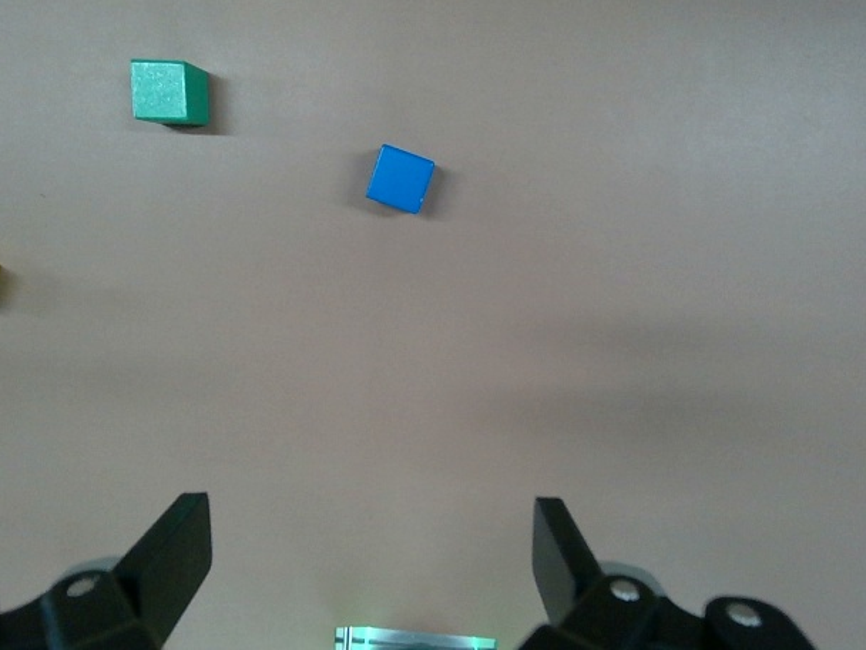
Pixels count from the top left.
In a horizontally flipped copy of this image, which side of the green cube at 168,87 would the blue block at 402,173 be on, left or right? Left.
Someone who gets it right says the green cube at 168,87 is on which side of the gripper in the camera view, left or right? Left.
